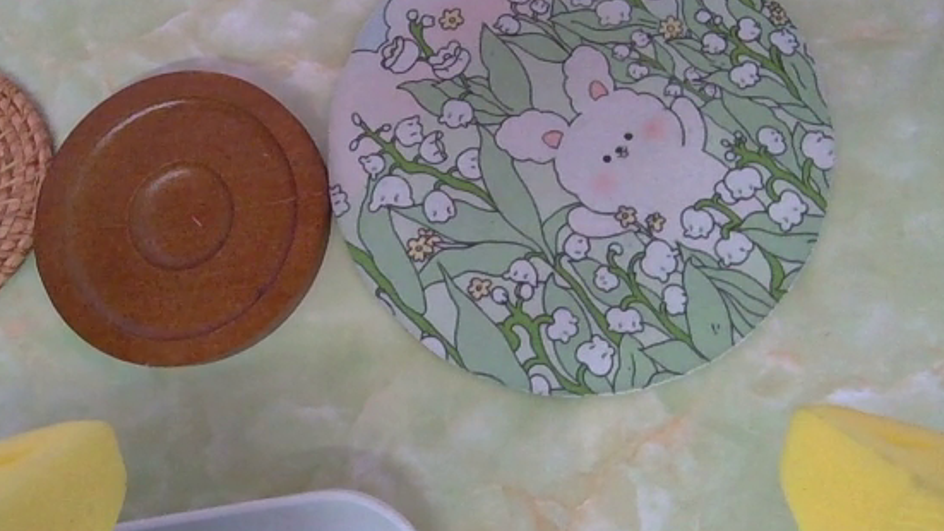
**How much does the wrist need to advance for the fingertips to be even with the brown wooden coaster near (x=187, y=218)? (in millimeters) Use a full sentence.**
The axial distance from the jaws to the brown wooden coaster near (x=187, y=218) is 147 mm.

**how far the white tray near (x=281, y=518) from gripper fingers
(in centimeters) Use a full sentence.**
The gap from the gripper tips to the white tray near (x=281, y=518) is around 15.1 cm.

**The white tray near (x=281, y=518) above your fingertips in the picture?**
No.

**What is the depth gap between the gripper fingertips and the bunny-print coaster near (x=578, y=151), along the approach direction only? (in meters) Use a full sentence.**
Only counting the approach direction, the bunny-print coaster near (x=578, y=151) is forward of the fingertip plane by 0.153 m.

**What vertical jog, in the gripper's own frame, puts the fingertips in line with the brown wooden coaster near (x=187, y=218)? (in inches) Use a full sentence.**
The TCP, moving up or down in gripper coordinates to center on the brown wooden coaster near (x=187, y=218), needs to go 1.6 in down.

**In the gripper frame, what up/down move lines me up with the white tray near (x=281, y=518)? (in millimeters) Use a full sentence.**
In the gripper's frame, the vertical correction needed to align with the white tray near (x=281, y=518) is 116 mm down.

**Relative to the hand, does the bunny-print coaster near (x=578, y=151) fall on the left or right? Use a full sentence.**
To grasp the bunny-print coaster near (x=578, y=151), the jaws have to slide right.

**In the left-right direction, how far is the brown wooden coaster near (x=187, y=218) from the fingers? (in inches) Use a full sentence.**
Centering the tool tip on the brown wooden coaster near (x=187, y=218) calls for a sideways translation of 3.7 in to the left.

